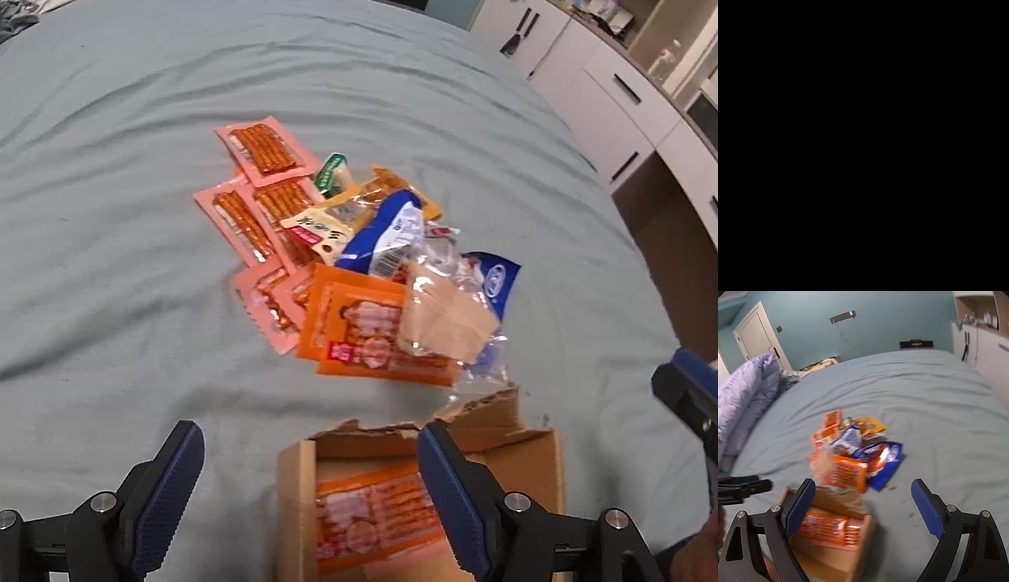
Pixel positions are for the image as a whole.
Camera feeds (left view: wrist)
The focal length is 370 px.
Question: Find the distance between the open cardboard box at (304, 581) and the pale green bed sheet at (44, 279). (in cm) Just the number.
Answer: 26.2

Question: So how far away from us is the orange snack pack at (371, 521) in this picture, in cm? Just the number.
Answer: 20.1

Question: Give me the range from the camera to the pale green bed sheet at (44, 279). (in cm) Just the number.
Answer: 20.3

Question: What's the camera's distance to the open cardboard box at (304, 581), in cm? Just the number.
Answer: 12.0

